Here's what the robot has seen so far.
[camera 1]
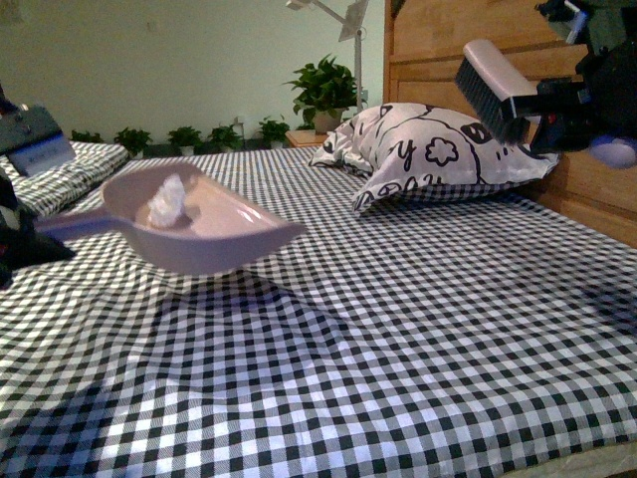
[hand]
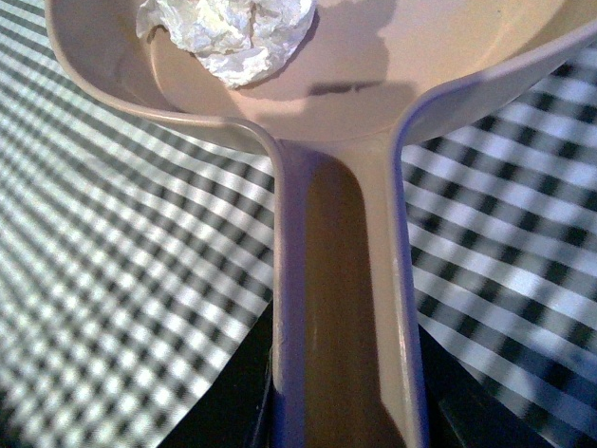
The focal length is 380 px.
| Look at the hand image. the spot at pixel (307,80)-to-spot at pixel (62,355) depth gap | 107 mm |
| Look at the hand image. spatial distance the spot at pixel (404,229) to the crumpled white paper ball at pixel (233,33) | 136 mm |
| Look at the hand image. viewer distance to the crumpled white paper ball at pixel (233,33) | 170 mm |
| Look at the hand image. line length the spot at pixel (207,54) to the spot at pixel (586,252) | 192 mm |
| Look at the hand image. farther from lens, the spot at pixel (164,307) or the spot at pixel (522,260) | the spot at pixel (164,307) |
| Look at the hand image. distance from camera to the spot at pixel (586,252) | 166 mm |
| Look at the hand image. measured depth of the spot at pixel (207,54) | 173 mm |
